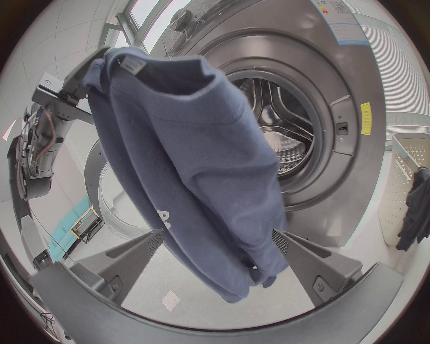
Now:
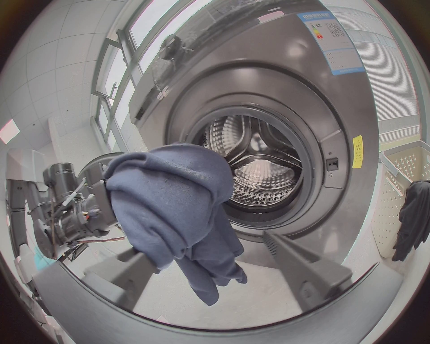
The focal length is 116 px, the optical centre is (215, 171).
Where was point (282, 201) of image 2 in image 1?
[293, 170]
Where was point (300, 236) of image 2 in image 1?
[311, 205]
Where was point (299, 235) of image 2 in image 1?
[309, 204]
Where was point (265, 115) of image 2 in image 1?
[276, 77]
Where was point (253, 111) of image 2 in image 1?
[265, 74]
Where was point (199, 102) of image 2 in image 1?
[212, 68]
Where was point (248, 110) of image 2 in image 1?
[260, 73]
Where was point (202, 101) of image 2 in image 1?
[215, 66]
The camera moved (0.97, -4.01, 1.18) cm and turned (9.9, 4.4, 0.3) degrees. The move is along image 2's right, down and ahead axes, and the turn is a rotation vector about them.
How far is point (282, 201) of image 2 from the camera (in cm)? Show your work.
Same point in image 1: (293, 170)
Lens distortion: too large to triangulate
Depth ≈ 30.4 cm
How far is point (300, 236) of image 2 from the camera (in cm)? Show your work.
Same point in image 1: (311, 205)
Lens distortion: too large to triangulate
Depth ≈ 23.9 cm
